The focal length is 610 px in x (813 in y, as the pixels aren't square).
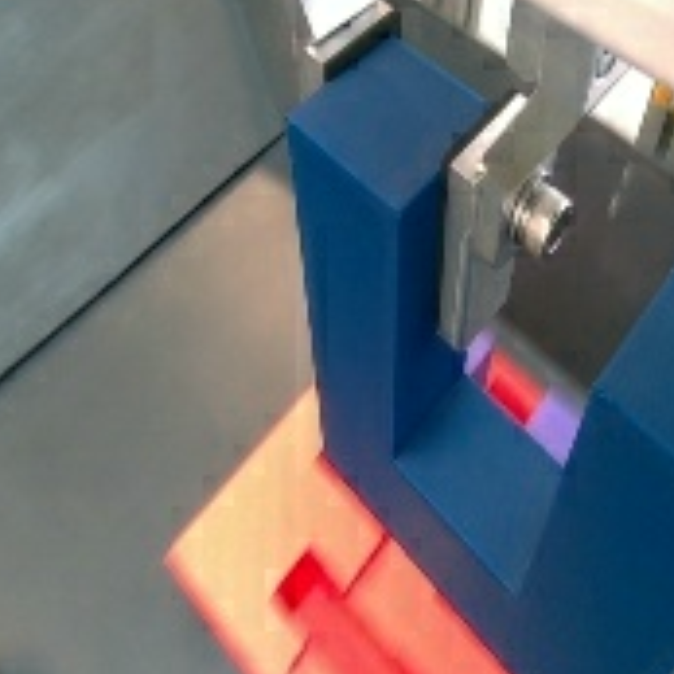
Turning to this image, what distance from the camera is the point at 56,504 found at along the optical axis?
0.459 m

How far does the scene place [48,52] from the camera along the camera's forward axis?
0.535m

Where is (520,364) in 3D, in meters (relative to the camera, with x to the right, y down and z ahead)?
(0.149, 0.017, 0.485)

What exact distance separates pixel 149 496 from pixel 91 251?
0.185m

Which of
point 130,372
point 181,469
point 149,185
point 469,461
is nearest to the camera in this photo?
point 469,461

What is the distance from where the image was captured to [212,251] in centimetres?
56.8

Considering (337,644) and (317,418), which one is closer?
(337,644)

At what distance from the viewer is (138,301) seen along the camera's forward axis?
21.45 inches

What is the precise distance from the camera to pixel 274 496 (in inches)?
15.45

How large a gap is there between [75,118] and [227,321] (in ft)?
0.608

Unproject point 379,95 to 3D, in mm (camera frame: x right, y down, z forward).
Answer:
(9, -37, 125)

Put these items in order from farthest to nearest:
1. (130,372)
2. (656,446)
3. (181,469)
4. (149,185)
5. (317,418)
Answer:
(149,185)
(130,372)
(181,469)
(317,418)
(656,446)

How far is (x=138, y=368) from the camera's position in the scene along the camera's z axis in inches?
20.17

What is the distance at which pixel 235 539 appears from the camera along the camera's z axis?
381mm

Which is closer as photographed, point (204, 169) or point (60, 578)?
point (60, 578)

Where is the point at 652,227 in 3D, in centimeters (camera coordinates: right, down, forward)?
(20.1, -5.2, 37.6)

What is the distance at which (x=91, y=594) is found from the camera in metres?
0.426

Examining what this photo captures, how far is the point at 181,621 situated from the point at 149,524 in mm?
63

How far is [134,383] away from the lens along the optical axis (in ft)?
1.656

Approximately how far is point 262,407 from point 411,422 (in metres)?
0.341

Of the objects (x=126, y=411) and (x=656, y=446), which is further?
(x=126, y=411)

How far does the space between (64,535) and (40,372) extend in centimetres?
11.9

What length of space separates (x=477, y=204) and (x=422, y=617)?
0.281m
